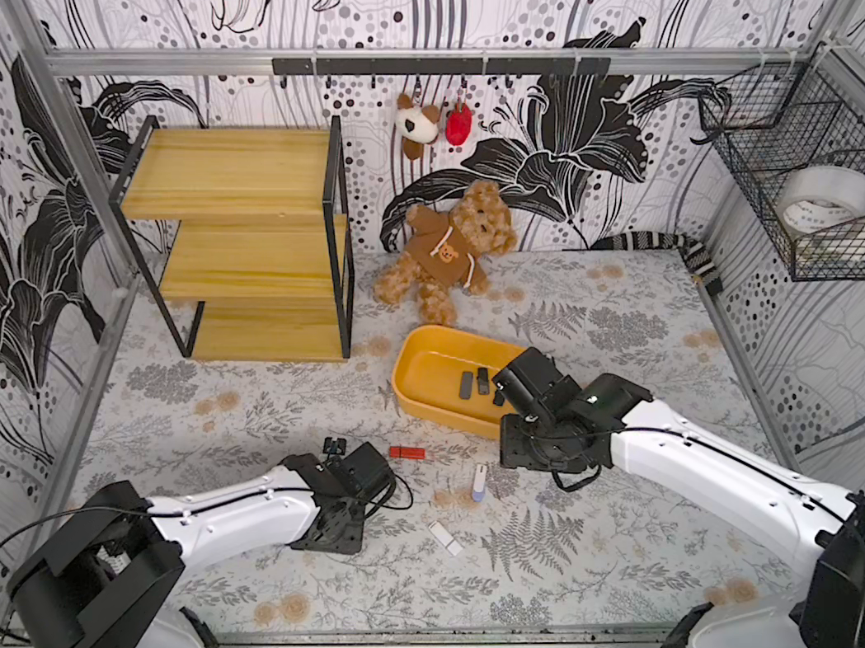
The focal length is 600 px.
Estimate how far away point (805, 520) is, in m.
0.45
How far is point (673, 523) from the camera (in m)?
0.88
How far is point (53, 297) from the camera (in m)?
1.01
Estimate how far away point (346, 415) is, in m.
1.01
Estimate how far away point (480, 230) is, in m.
1.10
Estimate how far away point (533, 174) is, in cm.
113.3
